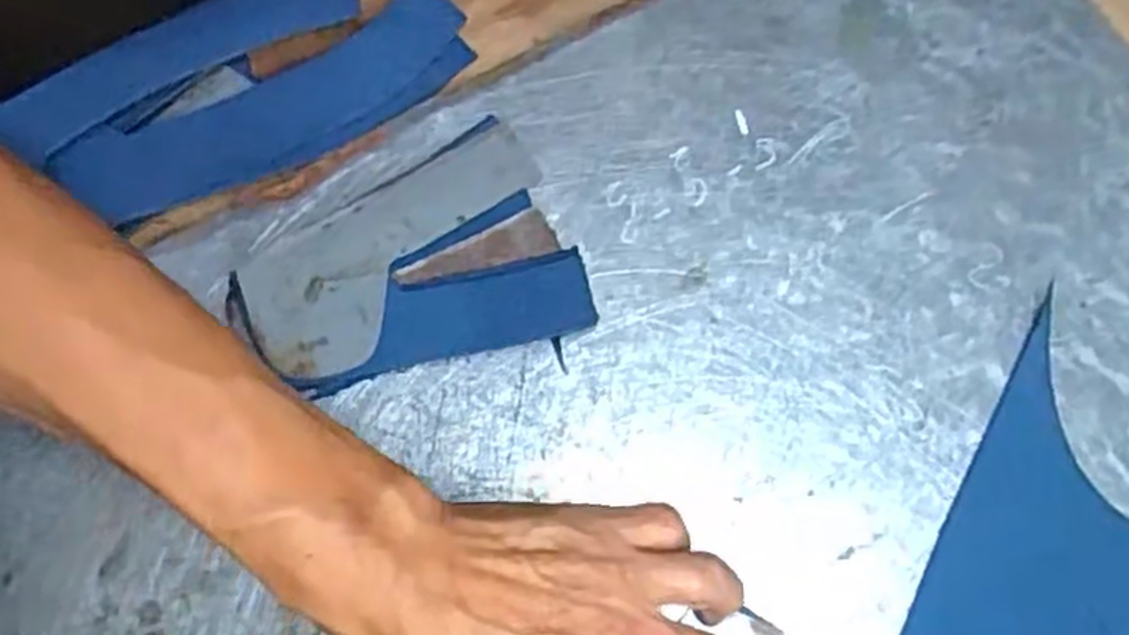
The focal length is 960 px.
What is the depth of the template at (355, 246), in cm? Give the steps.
Opposite edges: (257, 332), (540, 172)
Real size ≈ 14.0 cm
Apparent size = √((540 − 257)² + (332 − 172)²) = 325 px
Distance = focal length × real size ÷ apparent size = 960 × 14.0 ÷ 325 = 41.4 cm
